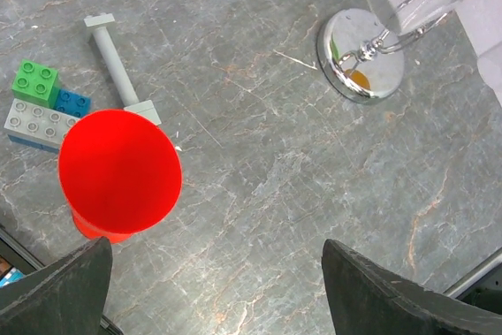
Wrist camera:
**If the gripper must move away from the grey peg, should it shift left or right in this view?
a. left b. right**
b

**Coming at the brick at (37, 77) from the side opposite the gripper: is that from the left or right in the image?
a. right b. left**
b

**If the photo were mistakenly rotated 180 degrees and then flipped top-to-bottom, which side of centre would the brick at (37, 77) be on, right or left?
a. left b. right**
b

